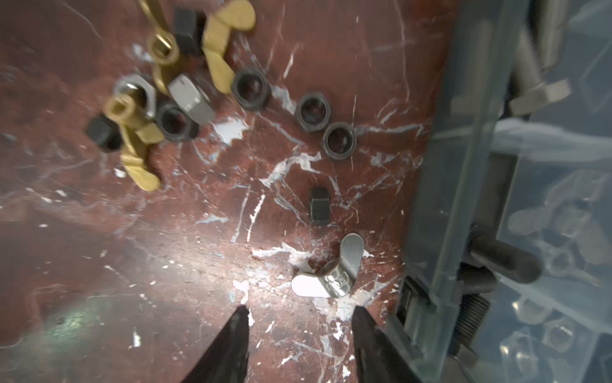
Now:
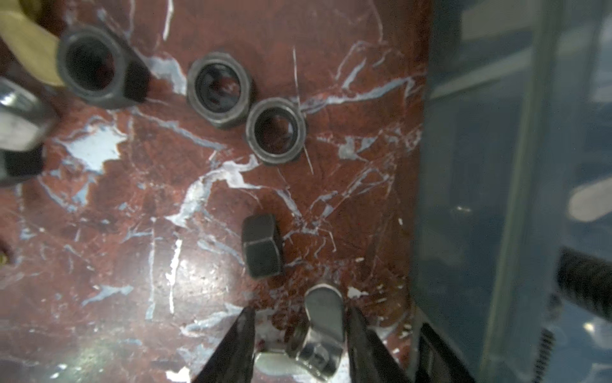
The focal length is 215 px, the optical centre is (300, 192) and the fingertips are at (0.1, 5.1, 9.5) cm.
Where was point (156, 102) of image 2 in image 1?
[271, 111]
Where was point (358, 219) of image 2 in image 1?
[375, 205]
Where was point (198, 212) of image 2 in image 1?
[279, 180]
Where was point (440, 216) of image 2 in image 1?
[429, 214]
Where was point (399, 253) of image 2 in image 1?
[398, 233]
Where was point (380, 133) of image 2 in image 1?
[398, 154]
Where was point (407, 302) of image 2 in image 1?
[398, 268]
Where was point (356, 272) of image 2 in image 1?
[368, 240]
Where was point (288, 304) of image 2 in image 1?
[321, 251]
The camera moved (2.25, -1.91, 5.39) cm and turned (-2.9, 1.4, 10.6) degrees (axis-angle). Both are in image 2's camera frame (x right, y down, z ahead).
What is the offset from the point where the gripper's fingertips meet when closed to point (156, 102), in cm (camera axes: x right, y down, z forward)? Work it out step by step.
Same point in image 1: (271, 111)
Lens distortion: small
With the camera's turn undone = (271, 111) rotated by (2.9, -1.4, -10.6) degrees = (249, 105)
Parallax in x = 249 - 156 = 93 px
Pixels from centre = 249 - 300 = -51 px
Depth = (focal length * move right - pixels from centre * move ahead) / parallax = (215 * 2.25 - (-51) * 5.39) / 93 = (483.75 - (-274.89)) / 93 = 758.64 / 93 = 8.2 cm
Right of the camera ≈ -5.4 cm
Down from the camera ≈ -3.2 cm
Offset = (right, down, depth) - fingertips = (-5.4, -3.2, 8.2) - (0.1, 5.1, 9.5) = (-5.5, -8.3, -1.3) cm
Is that point where the fingertips would close? no
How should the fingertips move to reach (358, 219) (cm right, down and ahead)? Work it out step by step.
Same point in image 1: (375, 205)
Lens distortion: small
With the camera's turn undone = (375, 205) rotated by (2.9, -1.4, -10.6) degrees = (369, 181)
Parallax in y = 181 - 219 = -38 px
Pixels from centre = 181 - 192 = -11 px
Depth = (focal length * move down - pixels from centre * move ahead) / parallax = (215 * (-1.91) - (-11) * 5.39) / (-38) = (-410.65 - (-59.29)) / (-38) = -351.36 / (-38) = 9.2 cm
Right of the camera = (x - centre x) * depth / focal length = (358 - 300) * 9.2 / 215 = 2.5 cm
Down from the camera = (y - centre y) * depth / focal length = (219 - 192) * 9.2 / 215 = 1.2 cm
Offset = (right, down, depth) - fingertips = (2.5, 1.2, 9.2) - (0.1, 5.1, 9.5) = (2.4, -3.9, -0.3) cm
Is that point where the fingertips would close? no
